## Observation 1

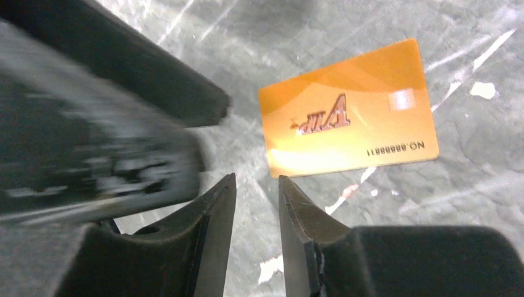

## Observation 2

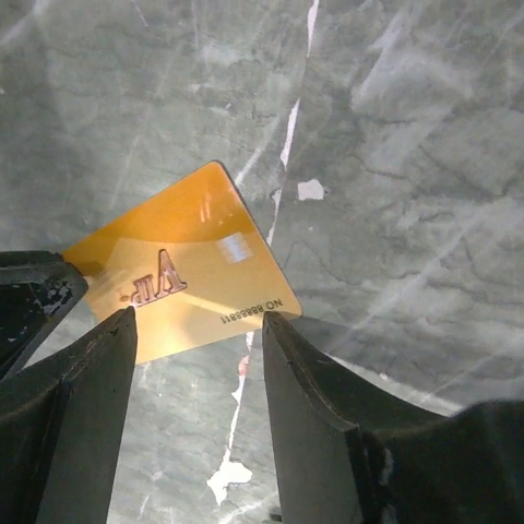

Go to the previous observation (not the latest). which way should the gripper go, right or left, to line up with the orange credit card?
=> right
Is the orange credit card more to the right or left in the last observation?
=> left
